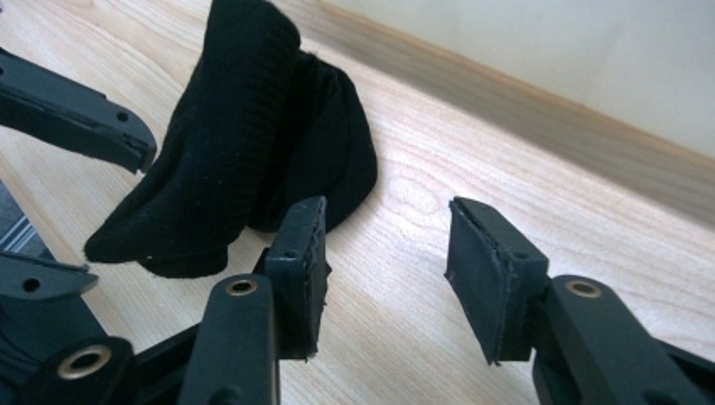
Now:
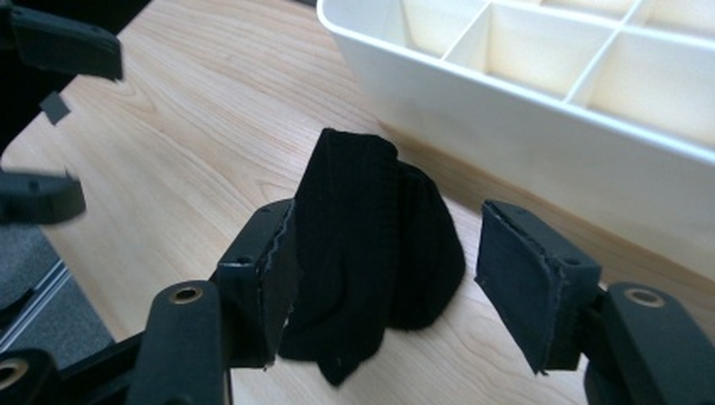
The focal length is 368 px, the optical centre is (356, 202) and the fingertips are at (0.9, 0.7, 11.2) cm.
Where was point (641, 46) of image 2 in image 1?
out of view
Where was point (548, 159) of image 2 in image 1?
out of view
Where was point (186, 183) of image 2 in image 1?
[118, 72]
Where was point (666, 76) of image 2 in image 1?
out of view
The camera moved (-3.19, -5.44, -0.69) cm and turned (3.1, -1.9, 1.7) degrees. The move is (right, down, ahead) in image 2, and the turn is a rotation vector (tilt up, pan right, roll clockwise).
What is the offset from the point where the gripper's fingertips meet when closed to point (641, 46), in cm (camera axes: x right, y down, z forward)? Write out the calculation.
In image 1: out of view, so can't triangulate
Depth ≈ 14.7 cm
Right of the camera = (x - centre x) · depth / focal length = (641 - 356) · 14.7 / 368 = 11.4 cm
Down from the camera = (y - centre y) · depth / focal length = (46 - 202) · 14.7 / 368 = -6.2 cm
Offset = (right, down, depth) - fingertips = (11.4, -6.2, 14.7) - (0.9, 0.7, 11.2) = (10.5, -6.9, 3.5) cm
Is that point where the fingertips would close? no
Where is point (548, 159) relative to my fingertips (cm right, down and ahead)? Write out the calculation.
In image 1: out of view, so can't triangulate
Depth ≈ 13.8 cm
Right of the camera = (x - centre x) · depth / focal length = (548 - 356) · 13.8 / 368 = 7.2 cm
Down from the camera = (y - centre y) · depth / focal length = (159 - 202) · 13.8 / 368 = -1.6 cm
Offset = (right, down, depth) - fingertips = (7.2, -1.6, 13.8) - (0.9, 0.7, 11.2) = (6.3, -2.3, 2.6) cm
Is that point where the fingertips would close? no
